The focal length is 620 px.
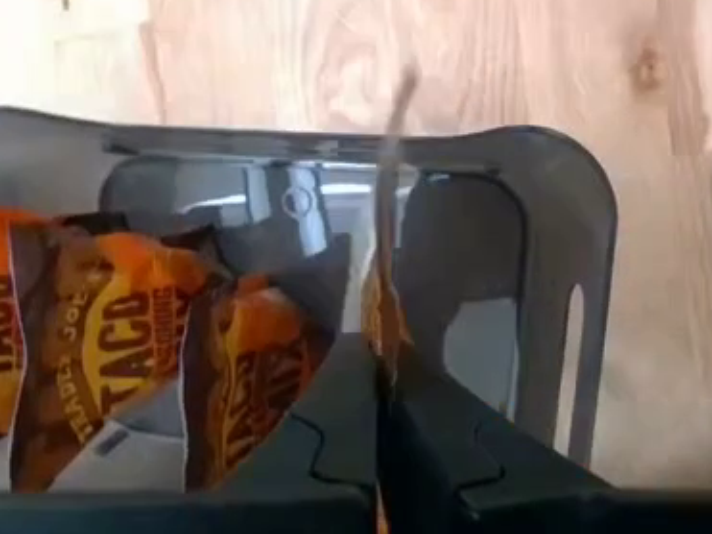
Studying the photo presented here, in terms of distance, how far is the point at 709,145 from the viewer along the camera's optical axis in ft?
0.74

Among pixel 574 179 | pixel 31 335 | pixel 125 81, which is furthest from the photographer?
pixel 125 81

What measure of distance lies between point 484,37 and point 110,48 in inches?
5.94

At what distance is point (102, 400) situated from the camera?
159mm

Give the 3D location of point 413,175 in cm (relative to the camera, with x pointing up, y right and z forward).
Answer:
(3.4, 2.1, 23.5)

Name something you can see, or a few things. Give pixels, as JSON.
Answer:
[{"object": "dark grey rectangular tray", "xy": [559, 237]}]

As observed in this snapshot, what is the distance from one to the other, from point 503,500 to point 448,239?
18.6 cm

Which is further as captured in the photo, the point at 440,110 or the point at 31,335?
the point at 440,110

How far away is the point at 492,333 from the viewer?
0.24 meters

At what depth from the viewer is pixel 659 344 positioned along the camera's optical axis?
23.6cm

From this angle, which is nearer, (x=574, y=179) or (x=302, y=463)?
(x=302, y=463)

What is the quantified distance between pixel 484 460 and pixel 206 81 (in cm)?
21.8

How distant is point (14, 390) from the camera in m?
0.20

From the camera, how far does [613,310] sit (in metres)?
0.24

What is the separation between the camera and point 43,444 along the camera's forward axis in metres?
0.14

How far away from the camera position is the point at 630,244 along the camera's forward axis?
0.766 feet

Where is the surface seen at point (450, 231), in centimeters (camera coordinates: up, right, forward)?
(1.3, 3.5, 23.8)

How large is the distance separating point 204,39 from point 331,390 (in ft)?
0.67
